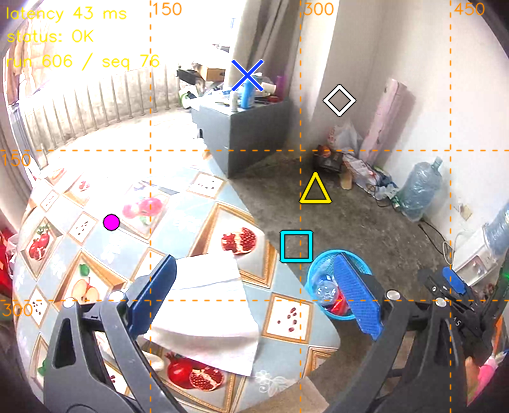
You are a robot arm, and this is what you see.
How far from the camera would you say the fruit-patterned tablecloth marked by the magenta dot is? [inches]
11.8 in

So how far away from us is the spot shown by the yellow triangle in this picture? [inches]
45.9 in

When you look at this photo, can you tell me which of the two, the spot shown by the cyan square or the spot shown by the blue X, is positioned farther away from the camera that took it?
the spot shown by the blue X

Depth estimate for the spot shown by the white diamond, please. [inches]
46.4 in

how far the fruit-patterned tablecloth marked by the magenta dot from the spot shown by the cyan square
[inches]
29.6 in

